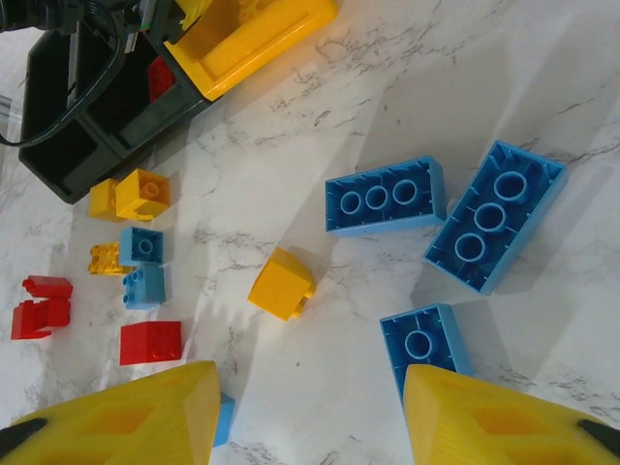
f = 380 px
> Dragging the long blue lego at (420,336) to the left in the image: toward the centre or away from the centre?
toward the centre
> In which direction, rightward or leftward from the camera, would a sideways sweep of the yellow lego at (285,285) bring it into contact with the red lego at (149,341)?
leftward
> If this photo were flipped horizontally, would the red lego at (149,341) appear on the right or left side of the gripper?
right
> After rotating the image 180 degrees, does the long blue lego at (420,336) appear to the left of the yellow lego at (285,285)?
yes
